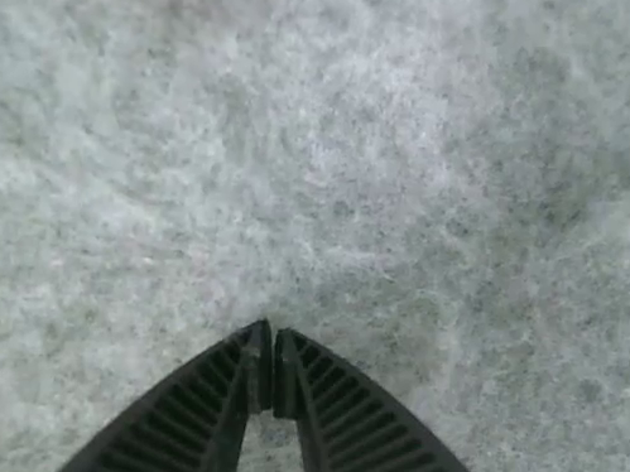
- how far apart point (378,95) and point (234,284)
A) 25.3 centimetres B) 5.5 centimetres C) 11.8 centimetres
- B
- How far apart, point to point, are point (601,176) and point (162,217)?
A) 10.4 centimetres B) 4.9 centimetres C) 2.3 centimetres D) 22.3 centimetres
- A
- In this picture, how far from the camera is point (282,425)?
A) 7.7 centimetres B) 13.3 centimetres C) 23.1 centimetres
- B
